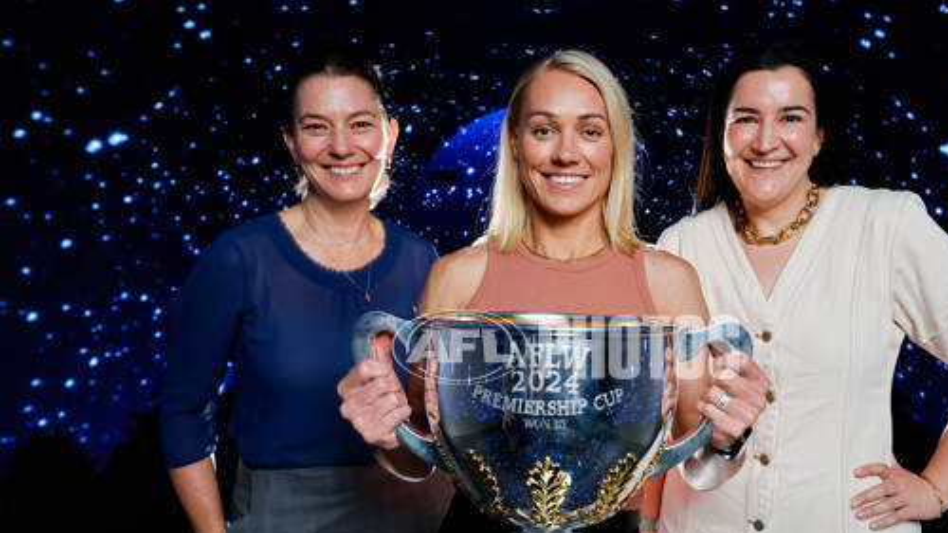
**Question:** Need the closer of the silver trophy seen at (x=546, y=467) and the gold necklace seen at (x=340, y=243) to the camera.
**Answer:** silver trophy

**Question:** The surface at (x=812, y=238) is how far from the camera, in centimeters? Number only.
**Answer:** 133

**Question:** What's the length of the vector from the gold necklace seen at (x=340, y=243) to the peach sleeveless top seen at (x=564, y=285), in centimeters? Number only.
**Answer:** 62

